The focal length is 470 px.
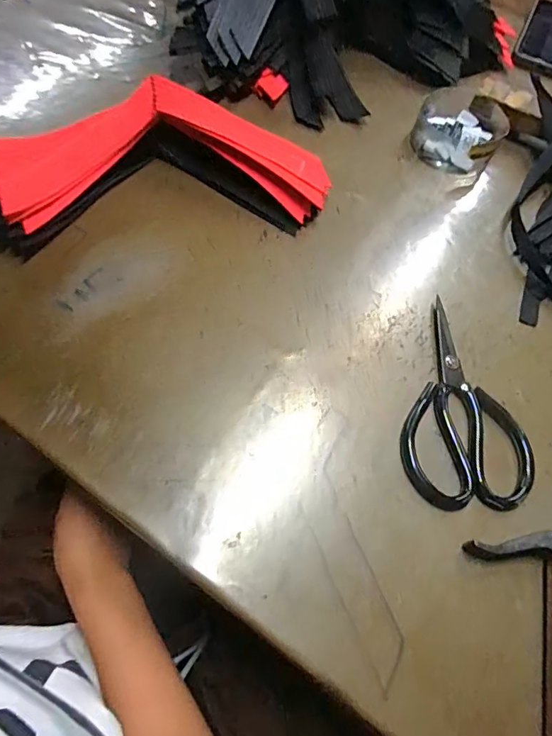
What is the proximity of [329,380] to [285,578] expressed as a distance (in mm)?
161

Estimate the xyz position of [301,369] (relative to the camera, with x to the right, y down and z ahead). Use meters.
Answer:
(0.022, 0.002, 0.418)

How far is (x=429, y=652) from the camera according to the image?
330 millimetres

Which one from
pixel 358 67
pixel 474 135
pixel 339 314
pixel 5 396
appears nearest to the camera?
pixel 5 396

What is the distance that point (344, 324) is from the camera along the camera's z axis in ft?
1.446

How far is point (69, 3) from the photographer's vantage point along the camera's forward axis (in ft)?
2.111

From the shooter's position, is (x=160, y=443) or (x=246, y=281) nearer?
(x=160, y=443)

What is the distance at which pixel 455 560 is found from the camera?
357 mm

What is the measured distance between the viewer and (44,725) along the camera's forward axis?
0.720ft

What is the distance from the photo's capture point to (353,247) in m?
0.486

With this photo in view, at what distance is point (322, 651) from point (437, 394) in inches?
8.50

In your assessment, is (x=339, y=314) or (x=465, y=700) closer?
(x=465, y=700)

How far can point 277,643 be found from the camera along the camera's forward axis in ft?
1.055

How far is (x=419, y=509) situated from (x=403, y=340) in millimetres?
149

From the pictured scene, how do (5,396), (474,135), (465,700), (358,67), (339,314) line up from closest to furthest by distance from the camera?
1. (465,700)
2. (5,396)
3. (339,314)
4. (474,135)
5. (358,67)

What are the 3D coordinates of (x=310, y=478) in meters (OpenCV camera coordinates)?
(0.027, 0.086, 0.373)

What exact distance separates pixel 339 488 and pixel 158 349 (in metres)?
0.195

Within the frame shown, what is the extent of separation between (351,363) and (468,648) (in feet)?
0.737

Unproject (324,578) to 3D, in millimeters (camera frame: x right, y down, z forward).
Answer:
(34, 150, 343)

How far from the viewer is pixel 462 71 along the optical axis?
0.631 meters

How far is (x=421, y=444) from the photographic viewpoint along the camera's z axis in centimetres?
38.9

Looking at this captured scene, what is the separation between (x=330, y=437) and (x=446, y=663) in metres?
0.170

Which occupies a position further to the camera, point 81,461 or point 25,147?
point 25,147
